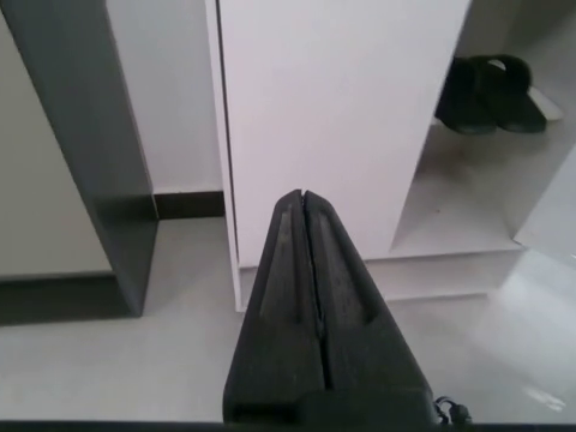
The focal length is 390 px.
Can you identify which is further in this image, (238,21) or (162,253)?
(162,253)

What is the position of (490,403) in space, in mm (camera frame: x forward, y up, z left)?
(574, -272, -292)

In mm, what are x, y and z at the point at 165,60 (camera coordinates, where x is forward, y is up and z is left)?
(594, 237, 188)

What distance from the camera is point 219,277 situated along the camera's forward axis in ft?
2.289

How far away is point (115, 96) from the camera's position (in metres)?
0.563

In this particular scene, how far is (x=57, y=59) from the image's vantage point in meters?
0.386

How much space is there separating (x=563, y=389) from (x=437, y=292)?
22.0 centimetres

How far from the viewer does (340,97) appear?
1.323 ft

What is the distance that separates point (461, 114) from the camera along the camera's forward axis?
49.2cm

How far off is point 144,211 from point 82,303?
0.183 meters

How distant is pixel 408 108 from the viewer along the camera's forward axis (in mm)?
422

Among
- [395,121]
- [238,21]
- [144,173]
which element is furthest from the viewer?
[144,173]

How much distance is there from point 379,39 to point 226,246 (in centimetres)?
48.8

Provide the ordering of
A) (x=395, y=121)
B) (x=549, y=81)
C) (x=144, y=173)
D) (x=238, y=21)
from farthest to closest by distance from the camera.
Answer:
(x=144, y=173)
(x=549, y=81)
(x=395, y=121)
(x=238, y=21)

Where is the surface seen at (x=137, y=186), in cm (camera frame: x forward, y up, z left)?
(65.5, 5.0, 25.5)

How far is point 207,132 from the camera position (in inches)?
27.00

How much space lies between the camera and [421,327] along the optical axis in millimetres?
652

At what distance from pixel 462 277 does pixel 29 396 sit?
2.244 feet

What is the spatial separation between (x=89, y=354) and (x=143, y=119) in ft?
1.266

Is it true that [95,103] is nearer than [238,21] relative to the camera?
No

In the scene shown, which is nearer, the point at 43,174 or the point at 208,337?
the point at 43,174

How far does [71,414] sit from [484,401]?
587 millimetres

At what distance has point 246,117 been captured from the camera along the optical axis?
15.86 inches
